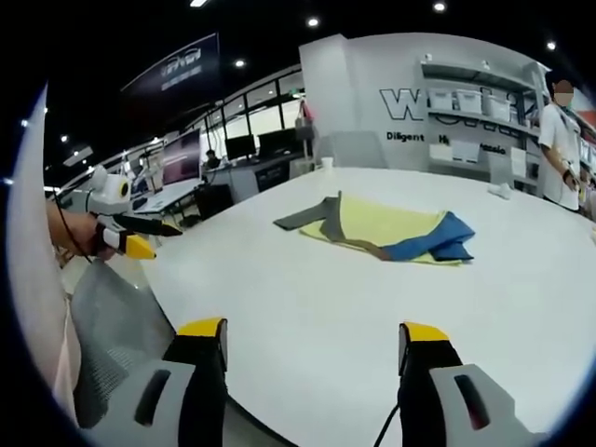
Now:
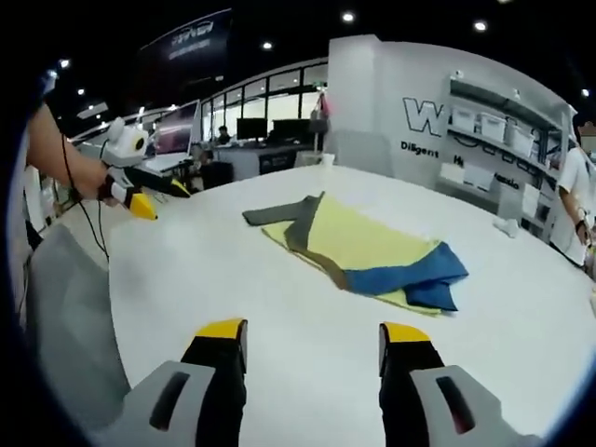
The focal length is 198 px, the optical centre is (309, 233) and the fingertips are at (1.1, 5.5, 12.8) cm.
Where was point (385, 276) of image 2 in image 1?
[413, 245]
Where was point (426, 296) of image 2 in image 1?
[447, 253]
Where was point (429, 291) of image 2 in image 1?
[449, 249]
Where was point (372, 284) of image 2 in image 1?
[405, 252]
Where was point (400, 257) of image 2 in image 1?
[419, 229]
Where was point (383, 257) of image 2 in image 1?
[406, 232]
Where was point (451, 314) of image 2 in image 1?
[469, 262]
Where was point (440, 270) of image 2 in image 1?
[452, 233]
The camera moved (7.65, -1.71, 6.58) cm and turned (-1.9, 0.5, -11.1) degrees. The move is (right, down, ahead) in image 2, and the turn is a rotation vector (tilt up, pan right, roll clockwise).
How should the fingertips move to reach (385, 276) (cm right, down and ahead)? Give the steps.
Match in image 1: (413, 245)
Lens distortion: too large to triangulate
Depth by eye ≈ 28.9 cm
Right of the camera ≈ 11.9 cm
Down from the camera ≈ 6.7 cm
Offset = (right, down, depth) − fingertips = (11.9, 6.7, 28.9) − (1.1, 5.5, 12.8) = (10.8, 1.2, 16.1) cm
Between the fingers? no
